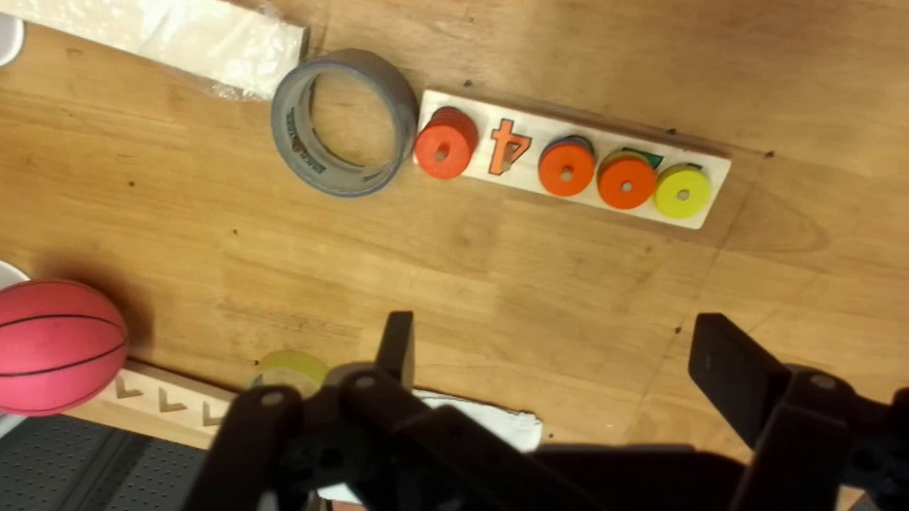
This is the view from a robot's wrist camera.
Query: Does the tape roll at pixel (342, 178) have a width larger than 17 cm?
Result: No
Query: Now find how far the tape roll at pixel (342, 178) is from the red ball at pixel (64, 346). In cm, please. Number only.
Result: 26.4
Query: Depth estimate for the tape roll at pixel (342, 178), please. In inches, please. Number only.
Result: 14.5
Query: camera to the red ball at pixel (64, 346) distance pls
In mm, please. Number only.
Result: 412
